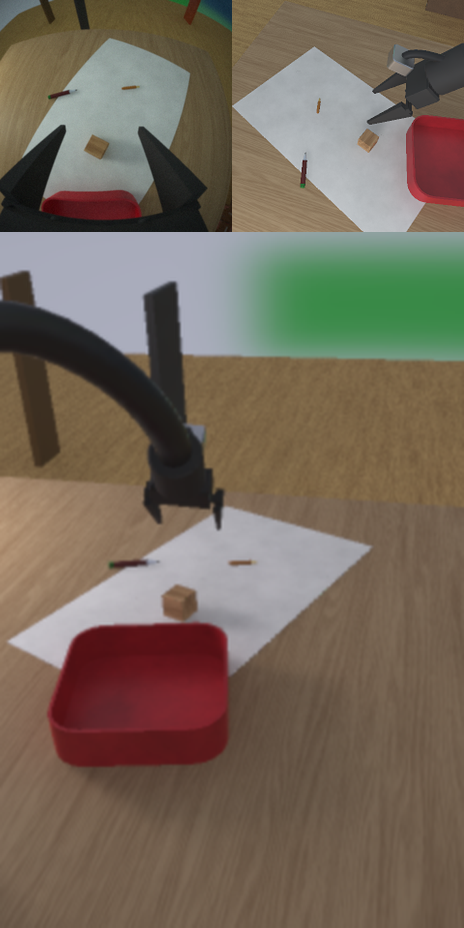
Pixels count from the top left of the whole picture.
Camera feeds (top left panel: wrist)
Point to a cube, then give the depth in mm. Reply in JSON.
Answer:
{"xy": [96, 147], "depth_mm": 235}

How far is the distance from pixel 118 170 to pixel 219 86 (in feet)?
1.664

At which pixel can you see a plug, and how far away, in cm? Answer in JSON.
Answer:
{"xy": [130, 87], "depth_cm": 31.6}

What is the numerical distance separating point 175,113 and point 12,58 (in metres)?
0.764

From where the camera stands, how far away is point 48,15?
1.386m

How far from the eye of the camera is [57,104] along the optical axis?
30.5 cm

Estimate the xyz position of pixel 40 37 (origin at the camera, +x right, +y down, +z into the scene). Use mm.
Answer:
(-380, -409, 424)

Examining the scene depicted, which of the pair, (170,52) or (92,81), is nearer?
(92,81)

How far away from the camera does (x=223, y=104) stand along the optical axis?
1.066 feet

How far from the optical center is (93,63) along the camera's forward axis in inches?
13.89

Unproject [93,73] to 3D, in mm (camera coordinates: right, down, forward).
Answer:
(-66, -131, 339)

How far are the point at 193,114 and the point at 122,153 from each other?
0.789ft

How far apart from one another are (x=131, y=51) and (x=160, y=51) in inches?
4.77

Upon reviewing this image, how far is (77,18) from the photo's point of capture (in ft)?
5.213

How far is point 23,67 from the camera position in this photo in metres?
0.357

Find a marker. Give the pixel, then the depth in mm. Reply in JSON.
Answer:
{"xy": [61, 93], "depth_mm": 303}

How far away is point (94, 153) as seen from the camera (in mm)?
231

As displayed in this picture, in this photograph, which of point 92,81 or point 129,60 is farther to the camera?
point 129,60

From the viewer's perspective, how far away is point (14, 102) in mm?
307
